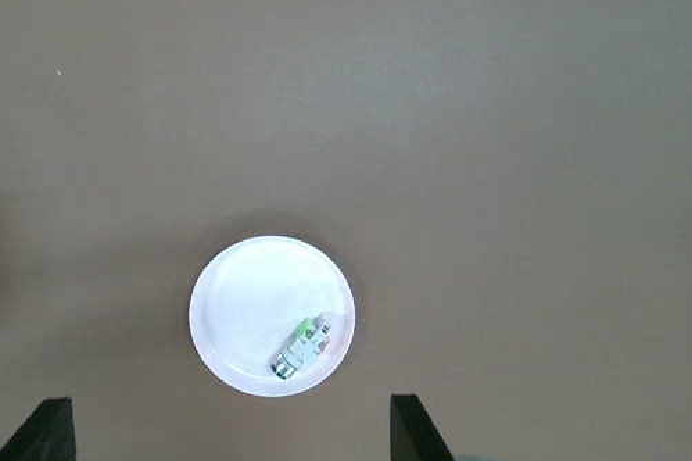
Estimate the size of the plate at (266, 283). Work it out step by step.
True span ≈ 18.4 cm
Edges: (189, 316), (354, 316)
Span in pixels = 354 - 189 = 165 px
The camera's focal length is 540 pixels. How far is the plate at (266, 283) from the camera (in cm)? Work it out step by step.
Distance from the camera = focal length × true span / span in pixels = 540 × 18.4 / 165 = 60.2 cm
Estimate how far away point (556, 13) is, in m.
0.57
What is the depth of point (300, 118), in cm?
58.6
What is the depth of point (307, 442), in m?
0.63
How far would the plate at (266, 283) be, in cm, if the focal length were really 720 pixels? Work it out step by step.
Distance from the camera = focal length × true span / span in pixels = 720 × 18.4 / 165 = 80.3 cm
